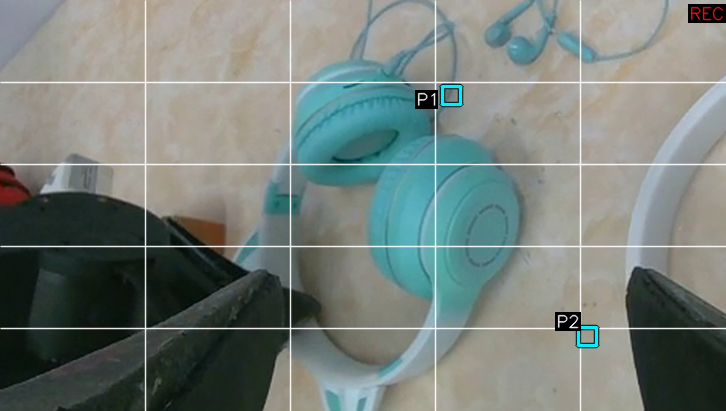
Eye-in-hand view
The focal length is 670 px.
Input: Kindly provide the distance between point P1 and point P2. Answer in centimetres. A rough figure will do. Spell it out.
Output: eighteen centimetres
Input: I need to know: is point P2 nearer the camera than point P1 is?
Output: yes
